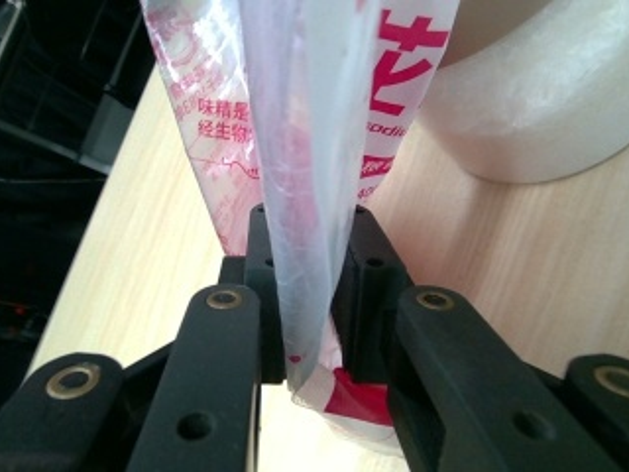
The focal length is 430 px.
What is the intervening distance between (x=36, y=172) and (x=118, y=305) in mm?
1569

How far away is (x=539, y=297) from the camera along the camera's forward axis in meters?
0.148

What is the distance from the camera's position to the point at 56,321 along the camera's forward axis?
1.498ft

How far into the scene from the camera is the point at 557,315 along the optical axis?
5.64 inches

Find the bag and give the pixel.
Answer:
(305, 118)

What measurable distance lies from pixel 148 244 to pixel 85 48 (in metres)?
0.908

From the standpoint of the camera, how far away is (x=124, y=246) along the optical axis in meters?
0.391

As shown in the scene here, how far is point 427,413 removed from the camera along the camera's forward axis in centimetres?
7.0

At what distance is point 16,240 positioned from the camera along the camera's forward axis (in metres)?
1.492

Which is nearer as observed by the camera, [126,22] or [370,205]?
[370,205]

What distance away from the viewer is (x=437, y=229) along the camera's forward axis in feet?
0.593

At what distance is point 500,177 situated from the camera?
6.39 inches

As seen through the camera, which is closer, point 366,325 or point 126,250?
point 366,325

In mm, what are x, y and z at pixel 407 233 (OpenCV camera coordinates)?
(40, -1, 190)

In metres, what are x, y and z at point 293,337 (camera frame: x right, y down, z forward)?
(-0.004, 0.019, 0.082)

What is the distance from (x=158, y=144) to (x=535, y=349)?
1.219 feet

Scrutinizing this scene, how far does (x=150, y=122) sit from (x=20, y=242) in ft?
4.629
